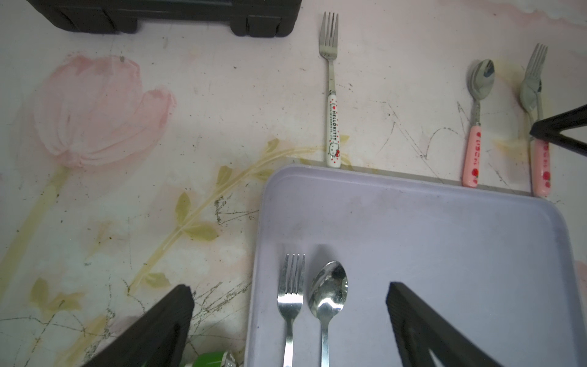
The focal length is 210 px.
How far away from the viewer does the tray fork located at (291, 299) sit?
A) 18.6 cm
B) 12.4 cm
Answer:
A) 18.6 cm
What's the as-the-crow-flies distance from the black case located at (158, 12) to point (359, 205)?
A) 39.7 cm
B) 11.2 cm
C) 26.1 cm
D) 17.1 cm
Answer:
C) 26.1 cm
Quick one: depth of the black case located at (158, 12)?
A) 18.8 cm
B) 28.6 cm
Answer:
A) 18.8 cm
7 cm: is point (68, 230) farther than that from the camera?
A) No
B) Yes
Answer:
B) Yes
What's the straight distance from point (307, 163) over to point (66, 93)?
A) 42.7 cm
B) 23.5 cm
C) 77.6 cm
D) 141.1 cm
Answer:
B) 23.5 cm
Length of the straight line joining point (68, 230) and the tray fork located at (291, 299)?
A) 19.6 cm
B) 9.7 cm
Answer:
A) 19.6 cm
